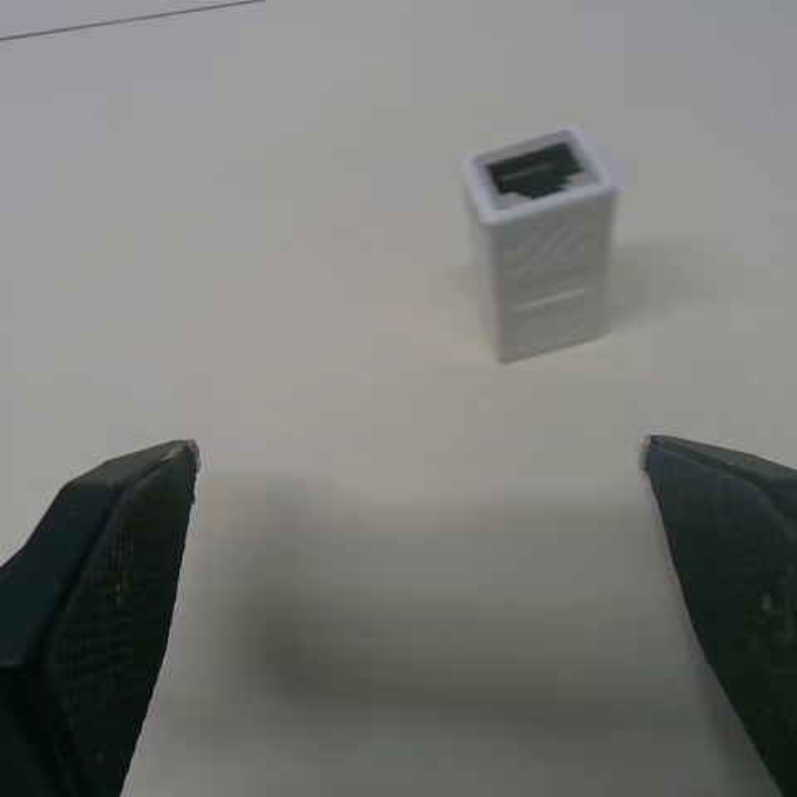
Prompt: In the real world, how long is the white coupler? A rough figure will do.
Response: About 4 centimetres.

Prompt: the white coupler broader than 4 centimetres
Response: No.

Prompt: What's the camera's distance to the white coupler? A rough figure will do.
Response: Approximately 10 centimetres.

